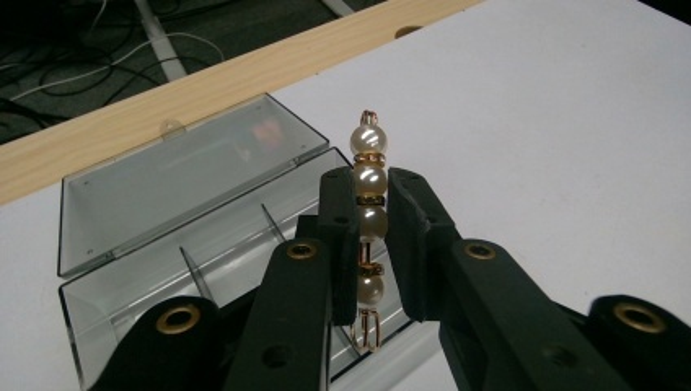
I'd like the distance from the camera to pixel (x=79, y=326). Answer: 0.188 meters
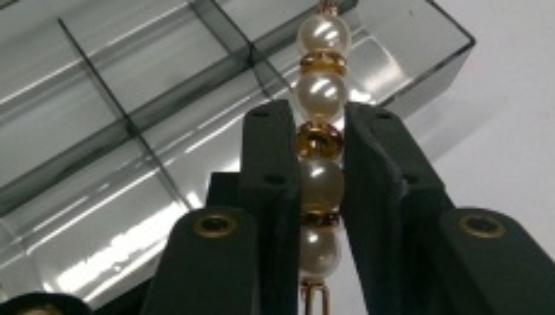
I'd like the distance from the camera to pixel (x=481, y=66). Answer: 0.243 meters
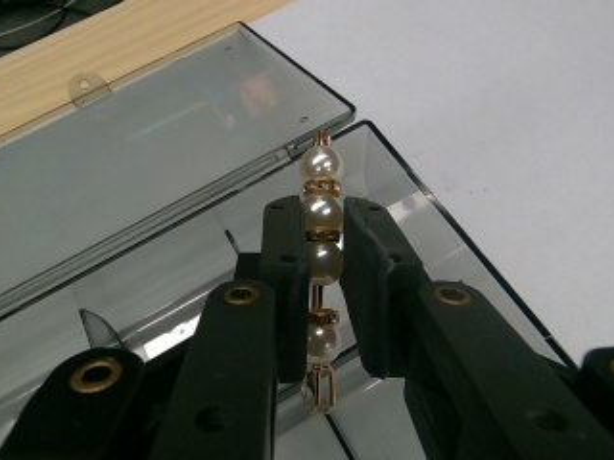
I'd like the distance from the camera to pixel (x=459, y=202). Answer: 0.175 meters
